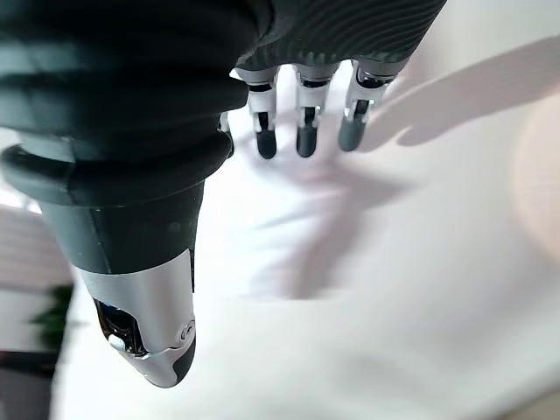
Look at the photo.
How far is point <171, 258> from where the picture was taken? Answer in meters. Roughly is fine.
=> Its depth is about 0.07 meters.
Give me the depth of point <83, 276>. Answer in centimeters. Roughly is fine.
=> Looks like 6 centimeters.
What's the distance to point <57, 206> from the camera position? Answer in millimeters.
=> It's about 53 millimeters away.
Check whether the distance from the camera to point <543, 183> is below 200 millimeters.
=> yes
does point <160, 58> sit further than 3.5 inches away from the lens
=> no
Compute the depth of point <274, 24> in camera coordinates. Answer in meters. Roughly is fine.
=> The depth is 0.07 meters.
